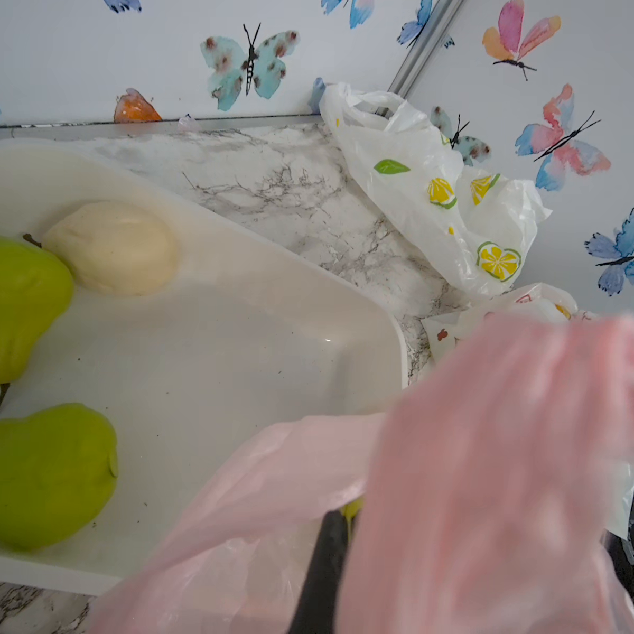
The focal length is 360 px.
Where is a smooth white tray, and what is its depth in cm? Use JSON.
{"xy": [375, 339], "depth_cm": 36.8}
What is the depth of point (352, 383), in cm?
38.1
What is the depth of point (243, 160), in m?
0.469
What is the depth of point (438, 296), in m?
0.545
